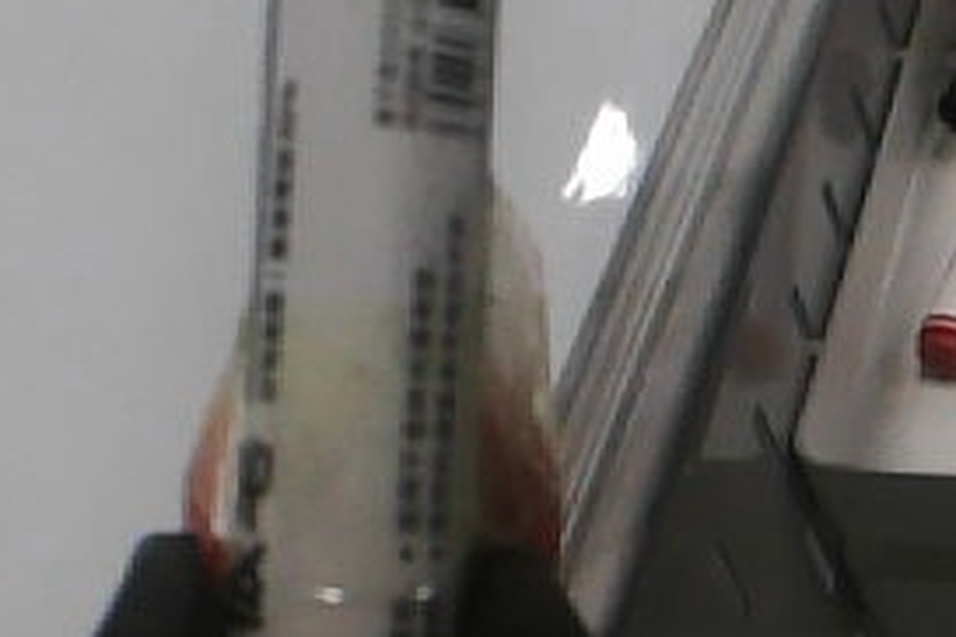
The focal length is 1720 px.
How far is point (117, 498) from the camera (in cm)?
22.7
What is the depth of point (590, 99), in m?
0.29
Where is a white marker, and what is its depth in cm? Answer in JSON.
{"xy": [348, 495], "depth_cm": 9.7}
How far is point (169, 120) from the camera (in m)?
0.26
